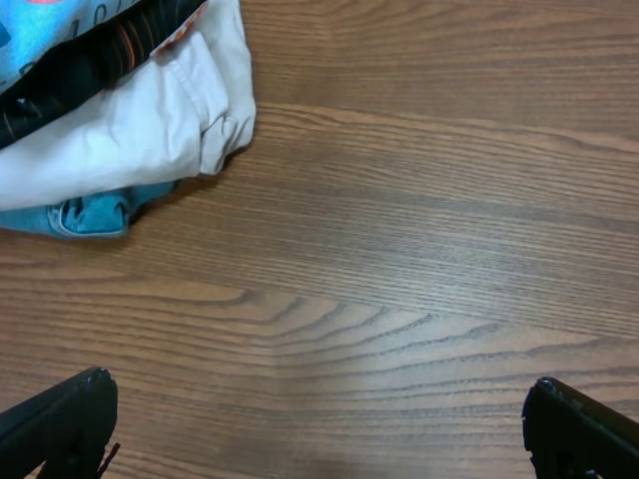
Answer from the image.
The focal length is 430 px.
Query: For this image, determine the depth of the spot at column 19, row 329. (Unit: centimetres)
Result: About 32.0 cm.
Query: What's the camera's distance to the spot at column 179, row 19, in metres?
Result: It's about 0.303 m away.
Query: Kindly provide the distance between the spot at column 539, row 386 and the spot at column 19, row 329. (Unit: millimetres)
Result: Somewhere around 356 mm.
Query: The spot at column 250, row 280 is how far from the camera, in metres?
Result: Approximately 0.323 m.
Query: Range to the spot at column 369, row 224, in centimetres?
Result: It's 33.1 cm away.
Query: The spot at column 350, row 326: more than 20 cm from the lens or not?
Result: Yes.
